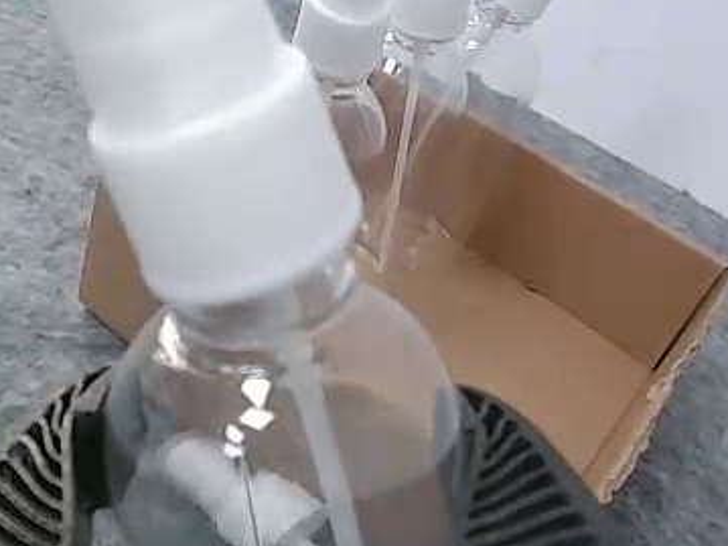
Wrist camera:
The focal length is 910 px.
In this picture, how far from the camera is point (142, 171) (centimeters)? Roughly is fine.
Approx. 8 centimeters
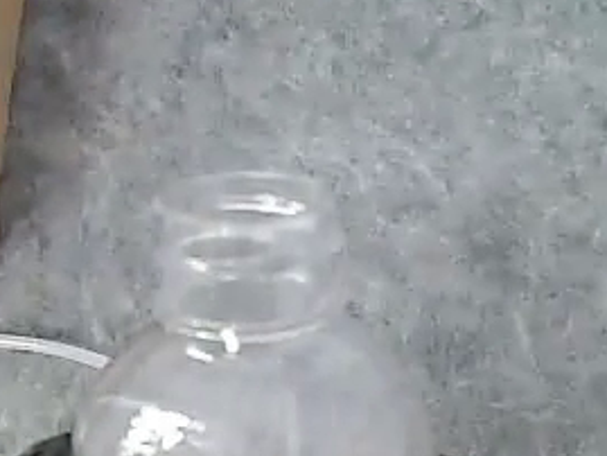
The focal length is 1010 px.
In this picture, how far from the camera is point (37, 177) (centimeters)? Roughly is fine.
Approx. 26 centimeters
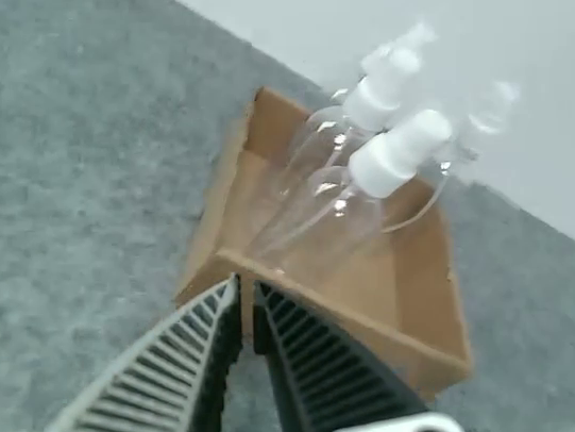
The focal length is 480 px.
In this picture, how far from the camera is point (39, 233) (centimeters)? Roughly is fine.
Approx. 21 centimeters
